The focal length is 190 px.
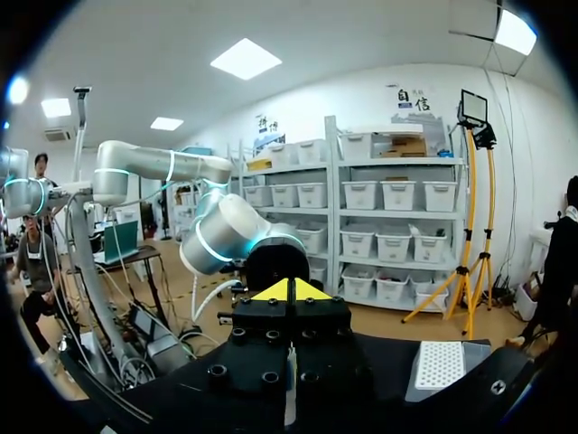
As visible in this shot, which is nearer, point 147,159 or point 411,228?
point 147,159

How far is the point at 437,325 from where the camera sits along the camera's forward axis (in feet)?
3.458

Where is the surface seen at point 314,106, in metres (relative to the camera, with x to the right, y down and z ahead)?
(0.279, -1.328, 2.150)

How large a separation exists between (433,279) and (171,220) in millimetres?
5574

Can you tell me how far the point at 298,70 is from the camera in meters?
1.903

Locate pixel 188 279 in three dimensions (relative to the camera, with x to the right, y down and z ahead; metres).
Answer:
(-1.450, 0.953, 2.244)

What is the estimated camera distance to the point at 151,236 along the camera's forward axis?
4477mm

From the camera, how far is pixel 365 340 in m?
0.377

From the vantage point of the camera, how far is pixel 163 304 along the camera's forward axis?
1.560 m

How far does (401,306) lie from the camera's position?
4.321 feet

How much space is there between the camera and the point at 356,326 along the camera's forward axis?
133.3 cm

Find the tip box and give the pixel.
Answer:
(439, 363)

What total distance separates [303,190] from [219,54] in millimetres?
1788

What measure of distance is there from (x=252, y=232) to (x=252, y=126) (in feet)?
9.350

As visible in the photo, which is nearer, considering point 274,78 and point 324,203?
point 324,203

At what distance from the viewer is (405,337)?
105.5 centimetres

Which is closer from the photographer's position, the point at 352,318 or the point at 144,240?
the point at 352,318

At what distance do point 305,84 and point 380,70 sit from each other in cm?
103.0
